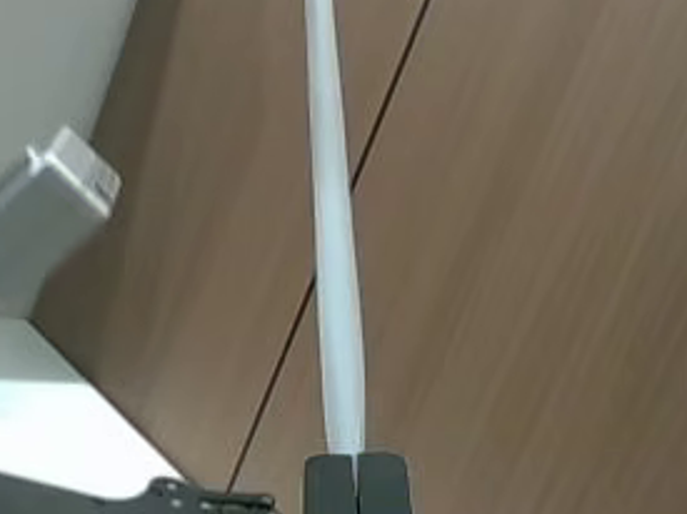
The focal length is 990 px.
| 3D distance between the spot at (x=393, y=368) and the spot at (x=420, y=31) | 26.0 cm |
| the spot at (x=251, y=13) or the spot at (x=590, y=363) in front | the spot at (x=590, y=363) |
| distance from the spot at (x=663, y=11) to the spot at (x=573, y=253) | 15.2 cm |
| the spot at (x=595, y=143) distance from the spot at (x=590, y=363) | 13.7 cm |
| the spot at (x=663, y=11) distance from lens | 60.4 cm |
